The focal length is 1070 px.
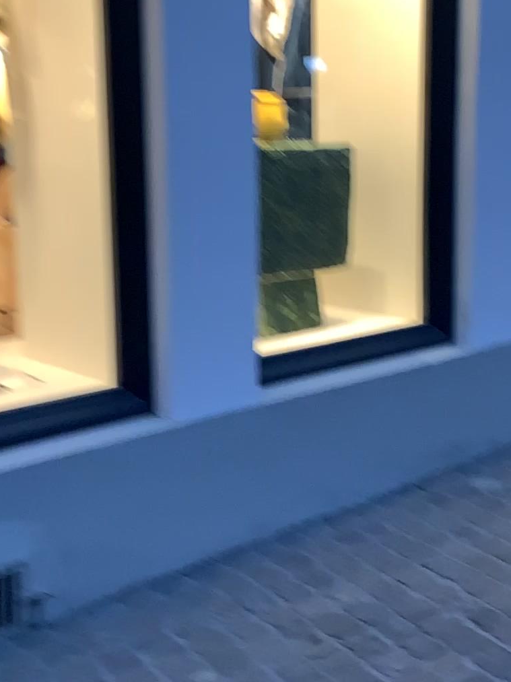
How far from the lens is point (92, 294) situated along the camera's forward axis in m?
3.08

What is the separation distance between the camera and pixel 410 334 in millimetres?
3658

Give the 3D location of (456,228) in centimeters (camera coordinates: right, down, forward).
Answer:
(68, -38, 361)

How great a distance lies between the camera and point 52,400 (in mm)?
2906

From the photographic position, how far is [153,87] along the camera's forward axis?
8.89 feet

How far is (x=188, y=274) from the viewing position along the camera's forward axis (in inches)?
111

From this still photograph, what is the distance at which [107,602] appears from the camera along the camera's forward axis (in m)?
2.76

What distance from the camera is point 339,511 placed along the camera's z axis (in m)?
3.28

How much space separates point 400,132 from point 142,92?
1.30 meters

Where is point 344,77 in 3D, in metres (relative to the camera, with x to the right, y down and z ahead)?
(0.33, -0.99, 3.97)

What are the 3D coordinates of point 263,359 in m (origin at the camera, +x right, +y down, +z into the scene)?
(0.03, 0.06, 3.28)

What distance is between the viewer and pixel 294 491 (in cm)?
315

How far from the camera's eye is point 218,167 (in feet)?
9.18
